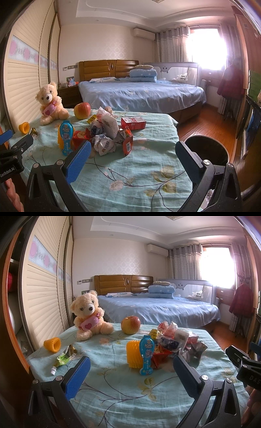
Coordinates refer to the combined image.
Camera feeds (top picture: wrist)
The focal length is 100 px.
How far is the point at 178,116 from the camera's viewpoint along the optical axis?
105.6 centimetres

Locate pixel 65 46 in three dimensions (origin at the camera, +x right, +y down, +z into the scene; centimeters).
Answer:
(-154.6, -150.9, 156.1)

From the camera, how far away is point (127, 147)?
0.238 meters

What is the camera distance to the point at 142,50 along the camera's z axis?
2.612m

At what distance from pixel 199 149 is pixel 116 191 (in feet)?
1.150

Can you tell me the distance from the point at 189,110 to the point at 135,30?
263.8cm

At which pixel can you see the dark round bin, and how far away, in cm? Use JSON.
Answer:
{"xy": [207, 153], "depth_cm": 30.2}

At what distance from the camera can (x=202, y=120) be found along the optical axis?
4.377 ft

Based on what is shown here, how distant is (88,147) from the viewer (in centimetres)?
9.4

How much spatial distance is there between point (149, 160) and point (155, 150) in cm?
4.4

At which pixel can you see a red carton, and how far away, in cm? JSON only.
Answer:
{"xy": [134, 123], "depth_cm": 33.4}

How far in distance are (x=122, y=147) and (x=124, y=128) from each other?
79 millimetres

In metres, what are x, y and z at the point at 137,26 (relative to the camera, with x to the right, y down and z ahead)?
(0.133, -2.437, 2.070)

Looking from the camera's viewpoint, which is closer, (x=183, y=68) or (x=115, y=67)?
(x=183, y=68)

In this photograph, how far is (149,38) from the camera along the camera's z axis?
243.3 cm

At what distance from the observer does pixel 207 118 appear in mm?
1363

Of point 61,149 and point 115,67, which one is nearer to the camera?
point 61,149

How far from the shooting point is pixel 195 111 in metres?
1.312

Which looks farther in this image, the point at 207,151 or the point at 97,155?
the point at 207,151
